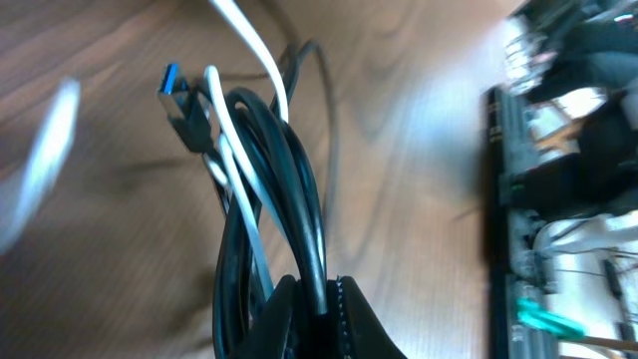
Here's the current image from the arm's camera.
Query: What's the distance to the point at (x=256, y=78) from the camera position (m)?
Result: 0.302 m
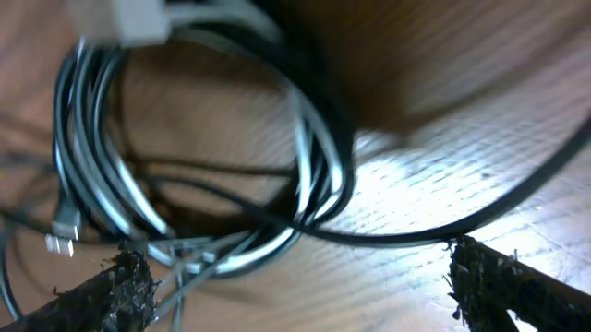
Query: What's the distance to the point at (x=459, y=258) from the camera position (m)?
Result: 0.086 m
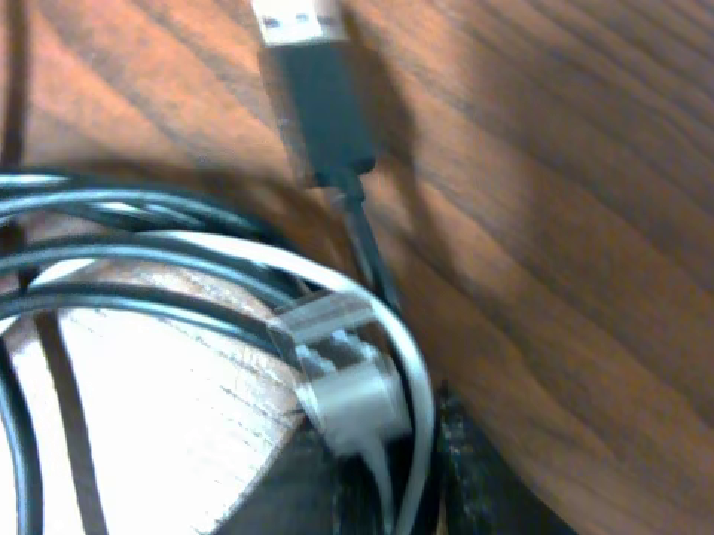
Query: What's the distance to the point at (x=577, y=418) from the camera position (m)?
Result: 0.115 m
